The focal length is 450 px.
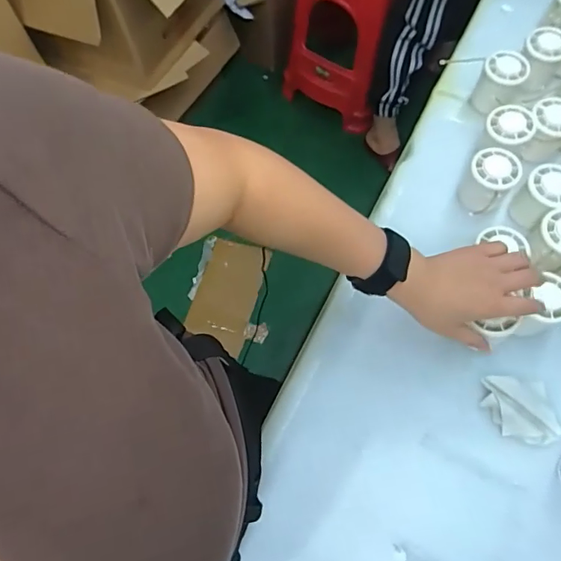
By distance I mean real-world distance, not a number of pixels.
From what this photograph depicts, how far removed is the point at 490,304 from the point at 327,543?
27.2cm

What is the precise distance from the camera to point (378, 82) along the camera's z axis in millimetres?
1420

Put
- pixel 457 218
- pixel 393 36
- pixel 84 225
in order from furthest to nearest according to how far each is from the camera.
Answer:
1. pixel 393 36
2. pixel 457 218
3. pixel 84 225

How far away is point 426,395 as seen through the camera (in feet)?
1.549

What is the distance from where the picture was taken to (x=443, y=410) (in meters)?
0.465

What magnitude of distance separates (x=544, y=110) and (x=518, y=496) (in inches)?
17.38

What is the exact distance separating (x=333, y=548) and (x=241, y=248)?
1055 millimetres

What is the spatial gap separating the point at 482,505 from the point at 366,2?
4.316 feet

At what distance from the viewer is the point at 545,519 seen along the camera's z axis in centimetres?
41.7

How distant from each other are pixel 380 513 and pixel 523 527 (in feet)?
0.438

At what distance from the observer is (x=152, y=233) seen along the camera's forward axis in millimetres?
201

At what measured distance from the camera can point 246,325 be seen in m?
1.291

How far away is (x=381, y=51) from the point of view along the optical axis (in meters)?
1.351

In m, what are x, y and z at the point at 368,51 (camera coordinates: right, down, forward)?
(0.261, -0.672, 1.378)

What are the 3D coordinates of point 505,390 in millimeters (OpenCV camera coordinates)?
(233, 116, 462)

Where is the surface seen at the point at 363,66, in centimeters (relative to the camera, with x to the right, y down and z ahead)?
(25.5, -64.6, 141.9)

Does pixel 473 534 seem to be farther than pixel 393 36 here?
No

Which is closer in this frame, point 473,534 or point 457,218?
point 473,534

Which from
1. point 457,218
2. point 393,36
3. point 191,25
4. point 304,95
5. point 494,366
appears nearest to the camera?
point 494,366

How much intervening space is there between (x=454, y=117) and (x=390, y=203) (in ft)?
0.550

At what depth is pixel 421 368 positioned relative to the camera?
482 millimetres

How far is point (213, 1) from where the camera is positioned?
1.228 meters

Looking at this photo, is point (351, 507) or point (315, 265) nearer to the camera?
point (351, 507)
